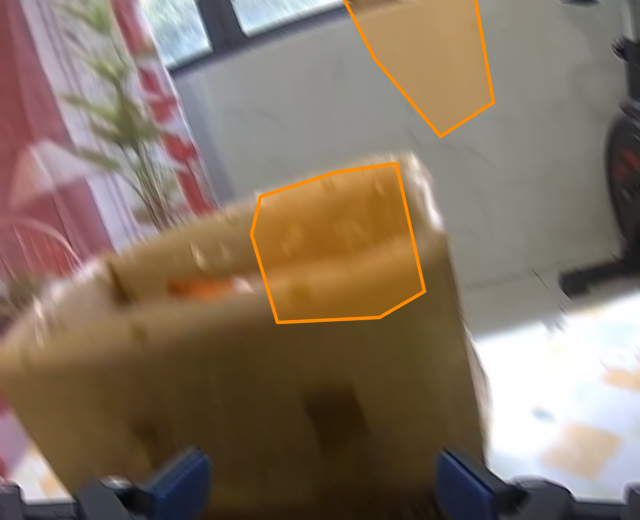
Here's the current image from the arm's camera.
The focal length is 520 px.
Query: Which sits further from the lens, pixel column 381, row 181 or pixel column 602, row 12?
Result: Pixel column 602, row 12
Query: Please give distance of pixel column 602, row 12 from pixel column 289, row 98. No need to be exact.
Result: 1.1 m
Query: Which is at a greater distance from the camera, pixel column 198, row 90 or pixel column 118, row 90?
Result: Pixel column 198, row 90
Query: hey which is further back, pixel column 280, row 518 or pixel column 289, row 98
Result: Pixel column 289, row 98
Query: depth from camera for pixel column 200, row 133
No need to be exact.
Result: 1.8 m
